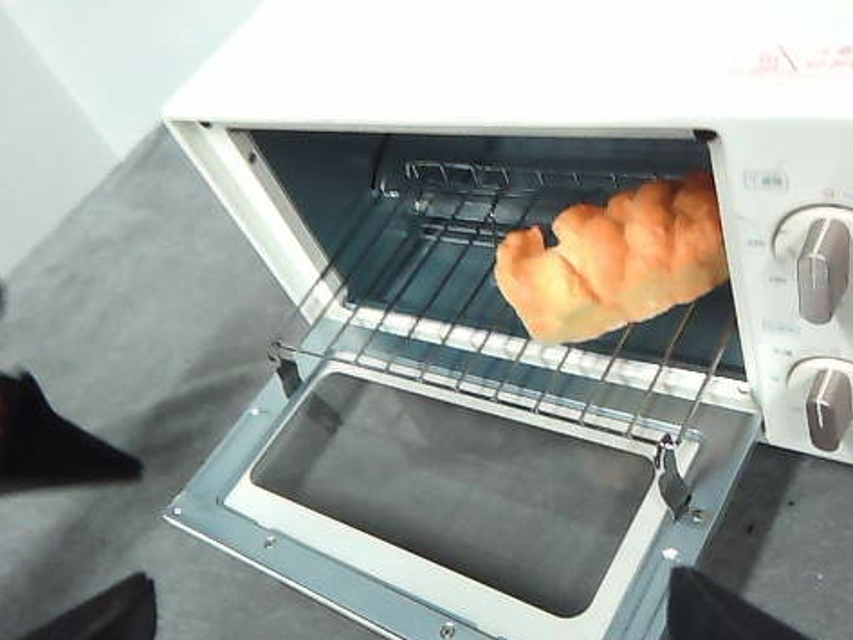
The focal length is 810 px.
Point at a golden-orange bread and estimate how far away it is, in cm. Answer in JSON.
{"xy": [642, 255], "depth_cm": 33.2}
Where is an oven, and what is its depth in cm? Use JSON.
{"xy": [487, 493], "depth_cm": 44.9}
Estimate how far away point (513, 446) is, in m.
0.46
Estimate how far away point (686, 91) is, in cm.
26.3
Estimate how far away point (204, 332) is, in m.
0.64
